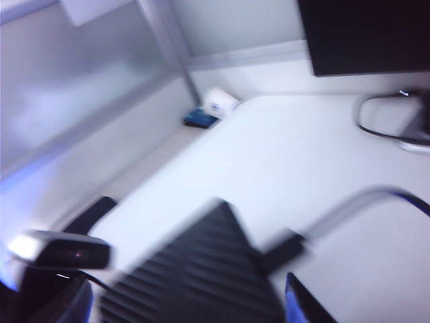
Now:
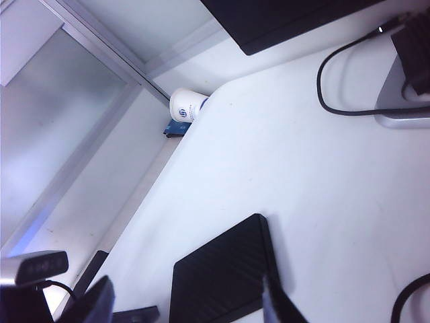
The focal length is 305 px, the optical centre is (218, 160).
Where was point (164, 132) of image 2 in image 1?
[185, 120]
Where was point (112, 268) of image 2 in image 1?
[135, 206]
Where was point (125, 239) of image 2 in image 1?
[149, 187]
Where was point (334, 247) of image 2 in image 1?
[362, 209]
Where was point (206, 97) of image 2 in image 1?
[240, 102]
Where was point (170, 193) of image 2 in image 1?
[202, 162]
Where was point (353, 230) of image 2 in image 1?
[377, 201]
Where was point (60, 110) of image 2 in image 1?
[109, 65]
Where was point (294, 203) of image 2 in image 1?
[330, 182]
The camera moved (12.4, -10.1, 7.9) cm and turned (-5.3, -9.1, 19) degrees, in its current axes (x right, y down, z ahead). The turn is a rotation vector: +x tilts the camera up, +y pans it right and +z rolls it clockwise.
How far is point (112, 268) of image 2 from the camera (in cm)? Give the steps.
Same point in image 1: (135, 206)
Lens distortion: small
With the camera's turn undone = (135, 206) rotated by (5.3, 9.1, -19) degrees = (199, 193)
Disparity in x = 199 - 112 = 87 px
Pixels from centre = 199 - 218 = -19 px
Depth = (focal length * move right - pixels from centre * move ahead) / disparity = (305 * 12.4 - (-19) * 7.9) / 87 = (3782 - (-150.1)) / 87 = 3932.1 / 87 = 45.2 cm
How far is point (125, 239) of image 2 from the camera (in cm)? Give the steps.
Same point in image 1: (149, 187)
Lens distortion: small
With the camera's turn undone = (149, 187) rotated by (5.3, 9.1, -19) degrees = (206, 171)
Disparity in x = 206 - 125 = 81 px
Pixels from centre = 206 - 218 = -12 px
Depth = (focal length * move right - pixels from centre * move ahead) / disparity = (305 * 12.4 - (-12) * 7.9) / 81 = (3782 - (-94.8)) / 81 = 3876.8 / 81 = 47.9 cm
